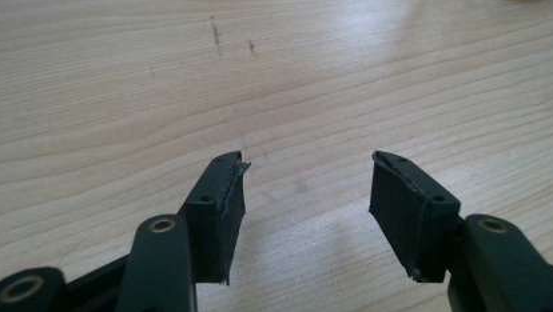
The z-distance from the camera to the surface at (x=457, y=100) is 16.7 cm.
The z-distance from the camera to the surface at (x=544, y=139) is 15.4 cm.
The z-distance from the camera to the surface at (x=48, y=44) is 19.3 cm.
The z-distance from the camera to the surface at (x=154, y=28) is 20.0 cm.
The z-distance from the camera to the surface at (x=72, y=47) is 19.1 cm.
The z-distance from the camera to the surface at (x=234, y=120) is 16.1 cm.
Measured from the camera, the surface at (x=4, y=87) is 17.4 cm away.
